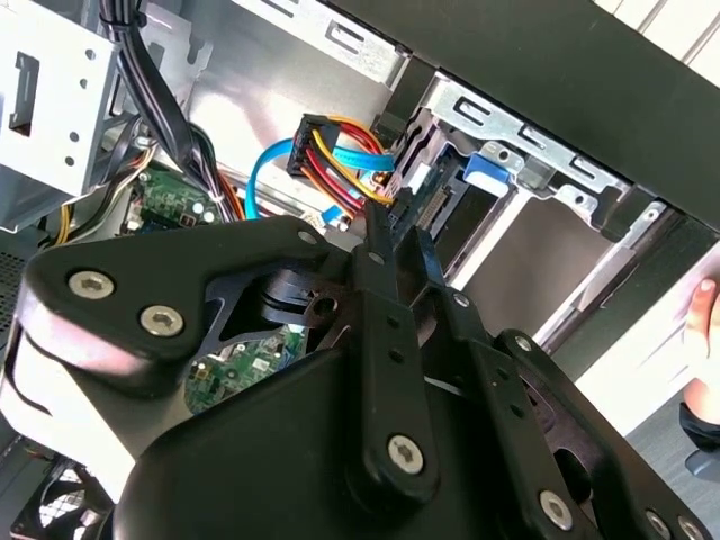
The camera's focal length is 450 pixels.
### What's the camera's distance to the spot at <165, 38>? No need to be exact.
24 centimetres.

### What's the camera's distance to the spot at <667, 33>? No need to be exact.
28 centimetres.

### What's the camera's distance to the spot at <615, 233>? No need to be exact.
16 centimetres.

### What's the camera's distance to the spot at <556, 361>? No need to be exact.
19 centimetres.

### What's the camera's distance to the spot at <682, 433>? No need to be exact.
169 centimetres.

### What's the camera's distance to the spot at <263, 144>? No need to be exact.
32 centimetres.

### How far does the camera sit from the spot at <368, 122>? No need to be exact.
31 centimetres.

